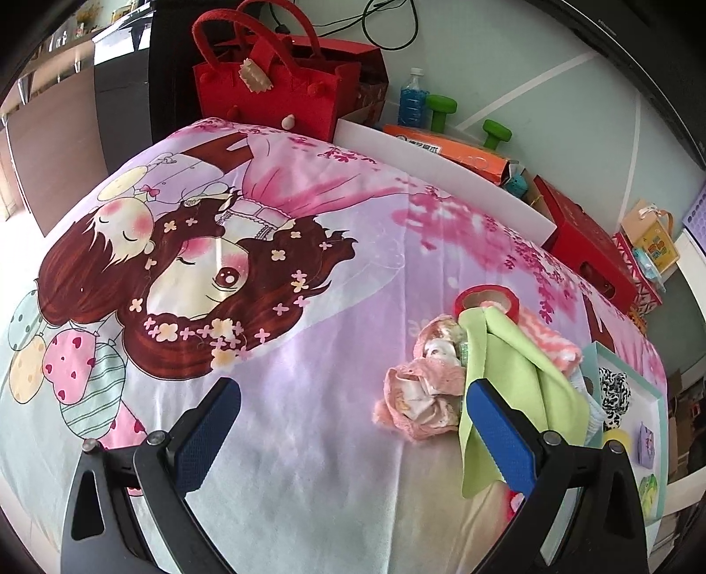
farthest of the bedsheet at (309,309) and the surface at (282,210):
The surface at (282,210)
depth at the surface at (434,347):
17.3 cm
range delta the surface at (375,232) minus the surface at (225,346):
9.9 cm
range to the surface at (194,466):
6.3 cm
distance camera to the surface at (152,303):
16.0 cm
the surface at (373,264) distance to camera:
23.0 cm
